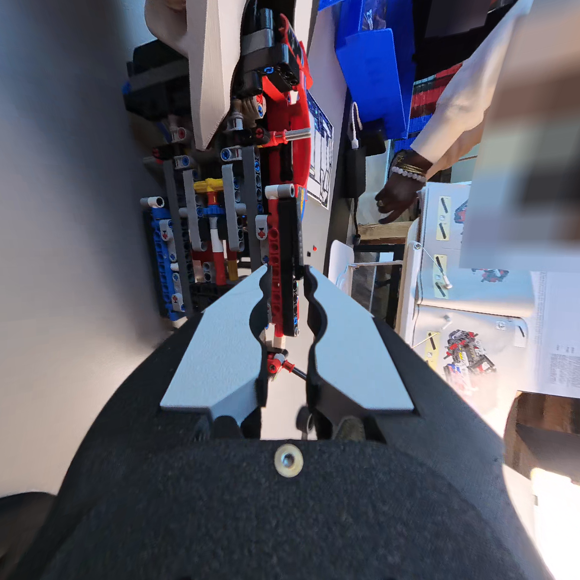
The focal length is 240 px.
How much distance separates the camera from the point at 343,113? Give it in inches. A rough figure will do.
21 in
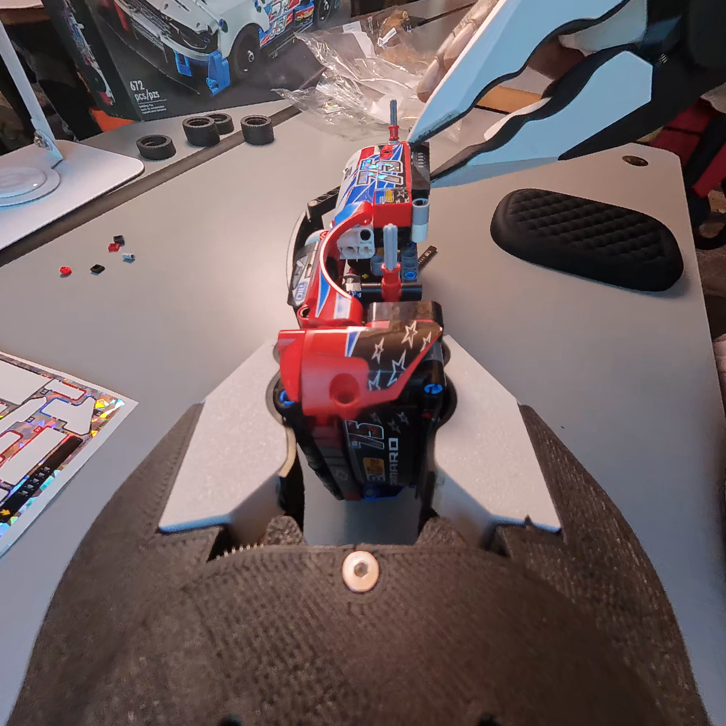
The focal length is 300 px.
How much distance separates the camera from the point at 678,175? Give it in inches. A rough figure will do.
17 in
